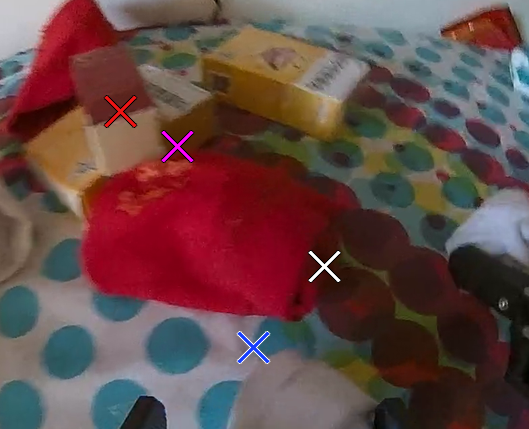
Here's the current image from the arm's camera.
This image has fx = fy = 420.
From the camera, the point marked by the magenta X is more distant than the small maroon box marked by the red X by 5.2 cm.
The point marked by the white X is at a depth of 14.4 cm.
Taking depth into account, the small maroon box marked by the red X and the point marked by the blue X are 10.5 cm apart.
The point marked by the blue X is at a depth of 15.3 cm.
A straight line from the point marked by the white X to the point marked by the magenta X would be 10.1 cm long.
